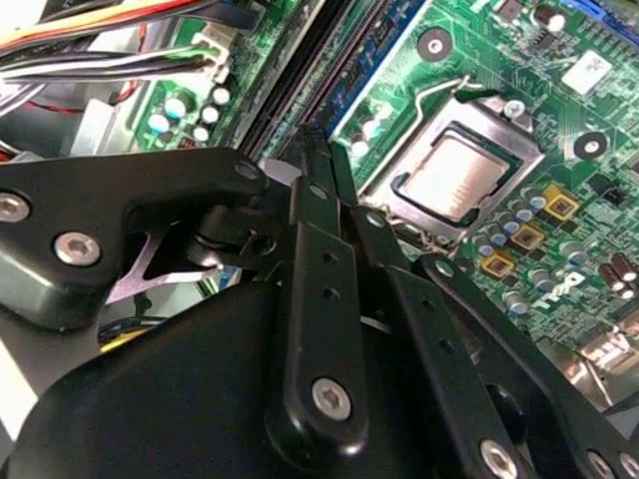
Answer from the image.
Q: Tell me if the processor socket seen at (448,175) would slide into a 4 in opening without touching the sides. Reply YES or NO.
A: YES.
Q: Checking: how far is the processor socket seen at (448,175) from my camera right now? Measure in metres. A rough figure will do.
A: About 0.19 m.
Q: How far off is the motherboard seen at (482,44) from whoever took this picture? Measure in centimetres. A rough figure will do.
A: 17 cm or so.
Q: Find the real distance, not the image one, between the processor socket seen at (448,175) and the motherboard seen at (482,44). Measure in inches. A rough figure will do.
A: I get 2 in.
